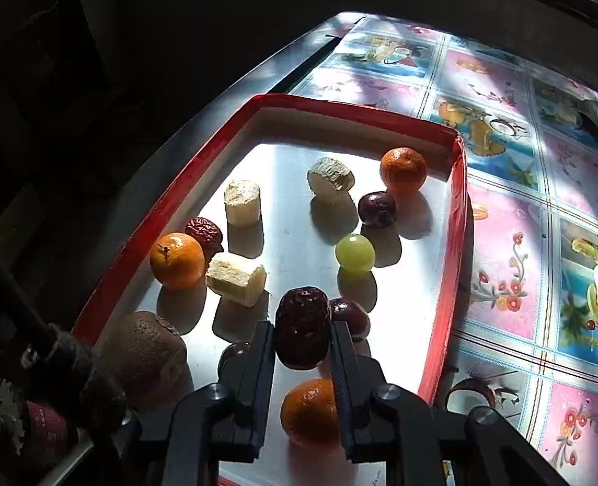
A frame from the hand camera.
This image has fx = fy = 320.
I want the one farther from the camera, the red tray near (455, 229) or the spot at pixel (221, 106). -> the spot at pixel (221, 106)
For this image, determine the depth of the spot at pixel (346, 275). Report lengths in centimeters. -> approx. 20.3 cm
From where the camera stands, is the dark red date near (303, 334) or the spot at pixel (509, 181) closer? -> the dark red date near (303, 334)
